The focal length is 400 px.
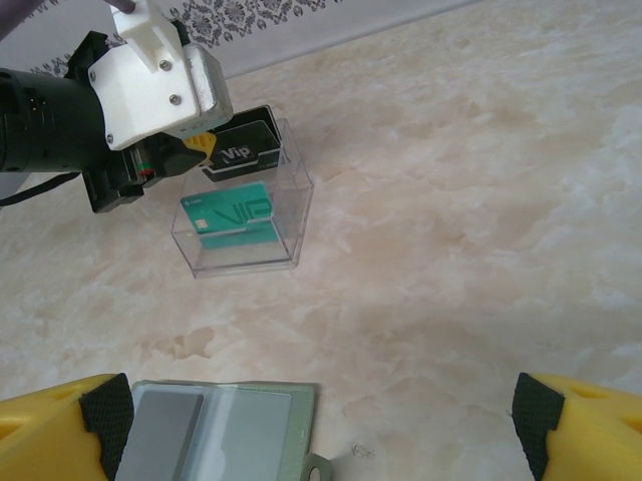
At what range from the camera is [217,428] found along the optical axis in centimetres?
25.6

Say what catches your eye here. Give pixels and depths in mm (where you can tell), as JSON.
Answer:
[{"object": "teal cards", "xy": [231, 215], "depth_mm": 342}, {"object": "clear box", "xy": [293, 215]}]

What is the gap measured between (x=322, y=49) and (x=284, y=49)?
0.226 feet

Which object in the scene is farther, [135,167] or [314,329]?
[314,329]

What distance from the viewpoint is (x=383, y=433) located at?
0.223 m

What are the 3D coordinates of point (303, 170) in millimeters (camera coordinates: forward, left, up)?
(363, 16, 68)

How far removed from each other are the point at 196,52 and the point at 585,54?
33.0 cm

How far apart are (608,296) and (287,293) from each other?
8.26 inches

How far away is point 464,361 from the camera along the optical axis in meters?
0.230

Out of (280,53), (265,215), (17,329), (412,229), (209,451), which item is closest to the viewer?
(209,451)

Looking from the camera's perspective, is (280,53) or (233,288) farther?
(280,53)

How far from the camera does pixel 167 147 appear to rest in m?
0.271

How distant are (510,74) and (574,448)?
0.372 meters

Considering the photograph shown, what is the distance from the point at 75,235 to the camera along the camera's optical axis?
1.632 ft

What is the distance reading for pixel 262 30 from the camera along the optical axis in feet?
1.881

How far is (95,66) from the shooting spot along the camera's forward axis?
0.752 ft

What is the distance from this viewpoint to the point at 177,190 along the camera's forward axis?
1.530ft

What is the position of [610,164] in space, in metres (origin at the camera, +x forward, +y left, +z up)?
(0.268, -0.199, 0.055)
